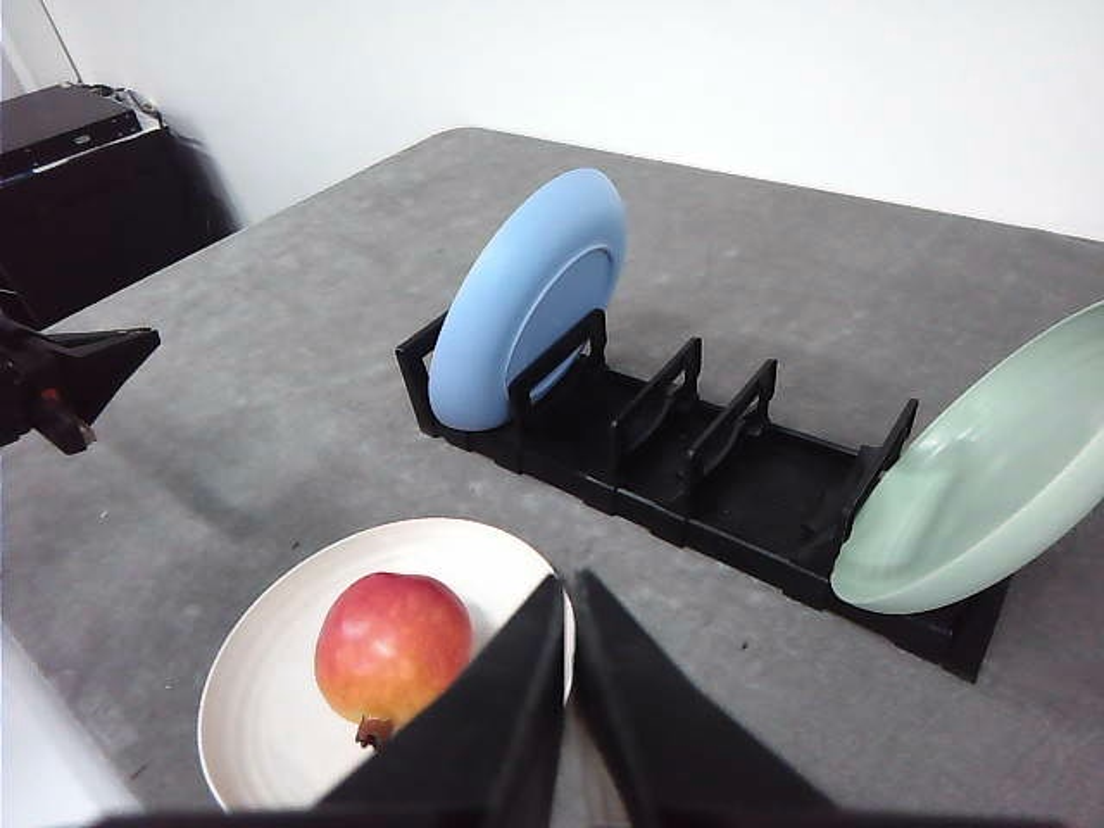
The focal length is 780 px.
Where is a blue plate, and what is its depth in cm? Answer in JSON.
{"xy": [549, 266], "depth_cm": 46.6}
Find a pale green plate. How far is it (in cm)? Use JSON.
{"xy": [1003, 475], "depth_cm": 43.6}
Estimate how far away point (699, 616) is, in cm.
44.7
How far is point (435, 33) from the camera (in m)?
1.06
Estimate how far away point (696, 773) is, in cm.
7.1
